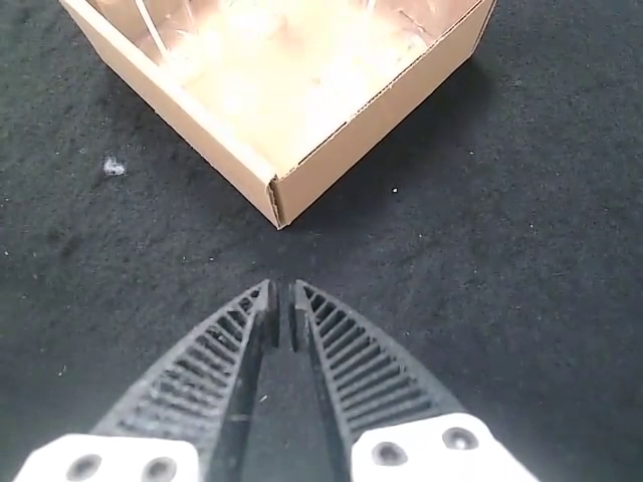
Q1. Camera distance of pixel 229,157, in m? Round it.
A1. 0.19

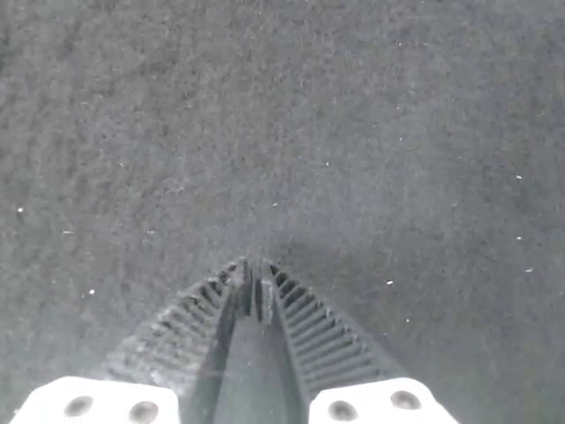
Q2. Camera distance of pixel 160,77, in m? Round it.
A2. 0.15

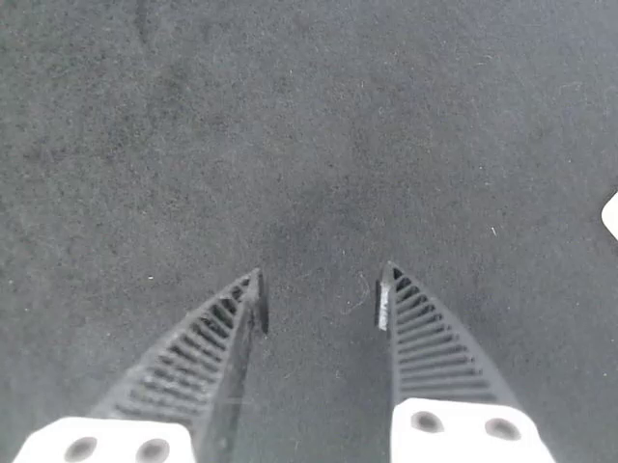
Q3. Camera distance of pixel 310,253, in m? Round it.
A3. 0.18

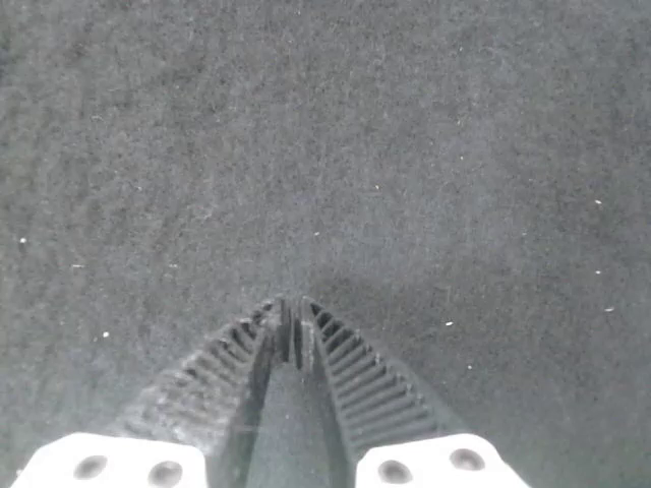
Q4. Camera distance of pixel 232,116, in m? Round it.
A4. 0.15

